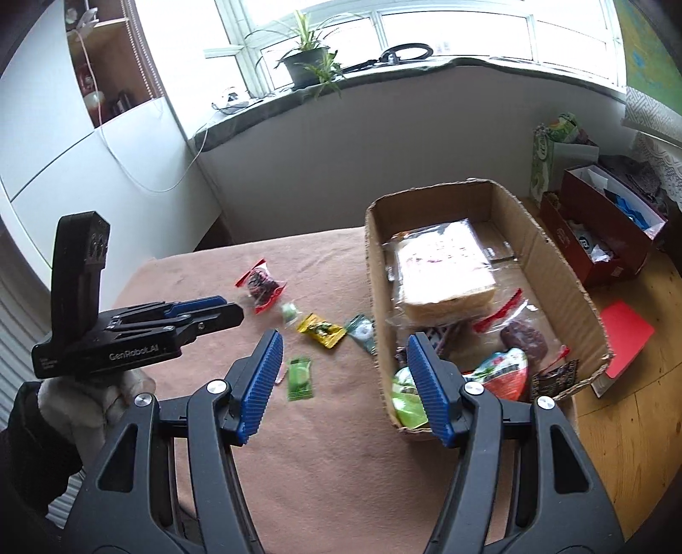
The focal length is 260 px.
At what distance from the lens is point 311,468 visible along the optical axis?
0.17 m

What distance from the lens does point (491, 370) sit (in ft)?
0.52

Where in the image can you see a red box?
(605, 239)

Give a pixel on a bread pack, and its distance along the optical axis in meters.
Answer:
(443, 272), 0.211 meters

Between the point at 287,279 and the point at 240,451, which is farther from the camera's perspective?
the point at 287,279

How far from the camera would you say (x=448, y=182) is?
28.63 inches

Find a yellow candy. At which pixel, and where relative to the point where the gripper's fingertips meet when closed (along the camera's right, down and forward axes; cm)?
[320, 330], offset (-2.4, 2.7, 13.5)

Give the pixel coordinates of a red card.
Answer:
(626,336)

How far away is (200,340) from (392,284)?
0.26 meters

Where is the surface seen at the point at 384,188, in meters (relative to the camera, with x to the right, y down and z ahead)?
(0.130, -0.251, 0.780)

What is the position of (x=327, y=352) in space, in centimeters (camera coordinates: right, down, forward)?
(-1.5, 8.3, 25.2)

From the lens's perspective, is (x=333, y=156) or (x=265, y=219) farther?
(x=265, y=219)

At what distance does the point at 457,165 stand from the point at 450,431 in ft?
2.57

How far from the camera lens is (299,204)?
863 mm

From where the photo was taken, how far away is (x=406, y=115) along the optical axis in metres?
0.61

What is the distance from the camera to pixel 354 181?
0.78 metres

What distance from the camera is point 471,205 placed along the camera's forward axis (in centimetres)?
30.3

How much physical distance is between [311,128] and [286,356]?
2.103 feet

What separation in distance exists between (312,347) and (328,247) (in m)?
0.15

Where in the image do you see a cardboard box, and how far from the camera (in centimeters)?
[374,299], 20.7 centimeters

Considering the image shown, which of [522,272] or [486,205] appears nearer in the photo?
[522,272]

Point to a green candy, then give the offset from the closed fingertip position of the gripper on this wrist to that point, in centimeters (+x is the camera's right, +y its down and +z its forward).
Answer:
(299, 377), offset (-4.2, 6.7, 10.5)

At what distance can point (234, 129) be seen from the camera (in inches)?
27.11
